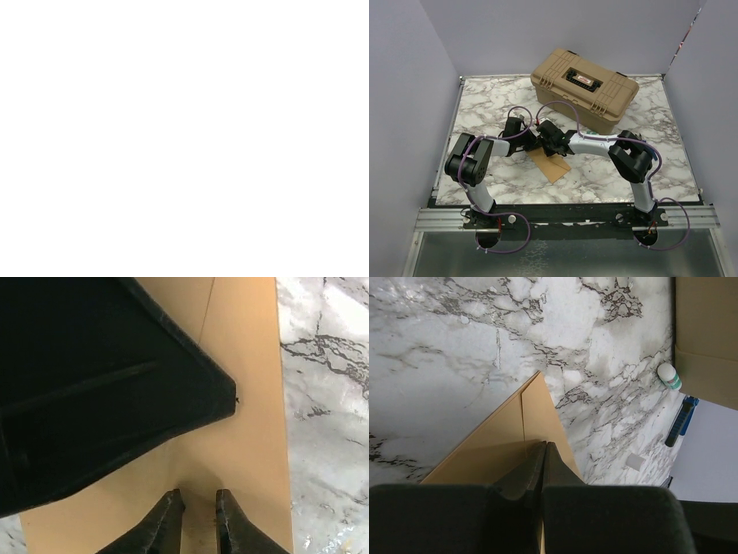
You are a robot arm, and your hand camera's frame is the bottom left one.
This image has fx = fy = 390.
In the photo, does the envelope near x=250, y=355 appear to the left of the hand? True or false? false
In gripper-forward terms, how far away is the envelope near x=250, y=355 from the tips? Still 3.3 centimeters.
